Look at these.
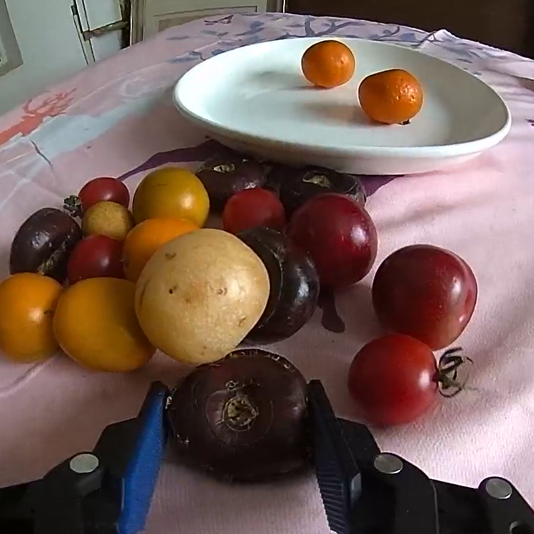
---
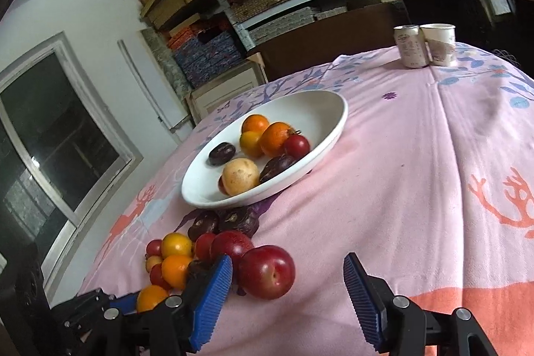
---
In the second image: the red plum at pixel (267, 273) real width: 4.1 cm
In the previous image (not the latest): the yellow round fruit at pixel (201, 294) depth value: 10.5 cm
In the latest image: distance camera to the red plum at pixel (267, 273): 14.1 cm
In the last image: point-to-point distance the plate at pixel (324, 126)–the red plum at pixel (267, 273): 21.9 cm
